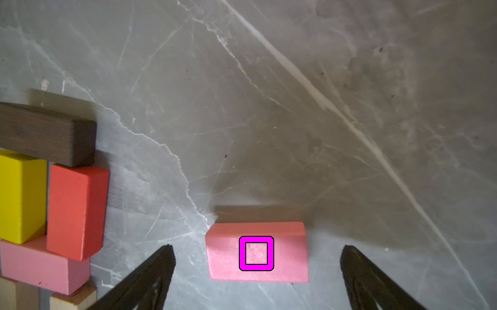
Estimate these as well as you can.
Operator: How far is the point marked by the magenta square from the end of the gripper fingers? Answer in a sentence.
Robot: The gap from the gripper tips to the point marked by the magenta square is around 0.9cm.
